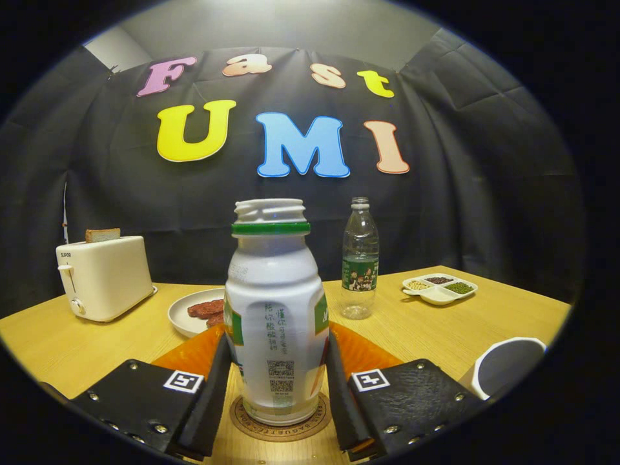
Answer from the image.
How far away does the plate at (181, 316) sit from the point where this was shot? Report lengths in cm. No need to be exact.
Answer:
24 cm
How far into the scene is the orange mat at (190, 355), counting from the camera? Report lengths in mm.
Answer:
75 mm
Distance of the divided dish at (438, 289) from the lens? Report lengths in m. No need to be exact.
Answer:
0.39 m
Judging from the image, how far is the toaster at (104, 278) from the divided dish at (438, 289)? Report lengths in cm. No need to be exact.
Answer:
63 cm
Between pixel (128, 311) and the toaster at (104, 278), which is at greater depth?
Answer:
Pixel (128, 311)
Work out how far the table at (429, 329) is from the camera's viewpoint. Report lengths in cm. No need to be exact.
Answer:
25 cm
